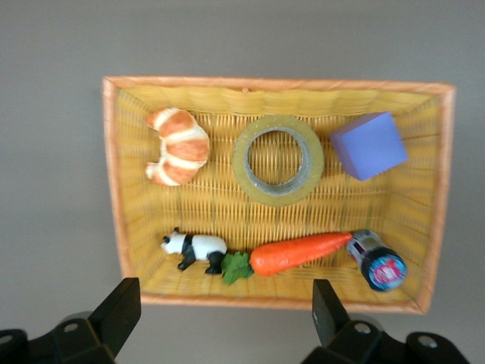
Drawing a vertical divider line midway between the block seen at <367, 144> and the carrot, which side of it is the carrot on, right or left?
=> Left.
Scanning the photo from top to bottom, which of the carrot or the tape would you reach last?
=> The carrot.
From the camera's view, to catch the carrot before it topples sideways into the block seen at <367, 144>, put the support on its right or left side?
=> Right.
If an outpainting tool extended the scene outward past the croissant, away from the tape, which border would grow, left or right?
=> Left.
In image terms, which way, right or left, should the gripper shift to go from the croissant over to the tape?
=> Right.
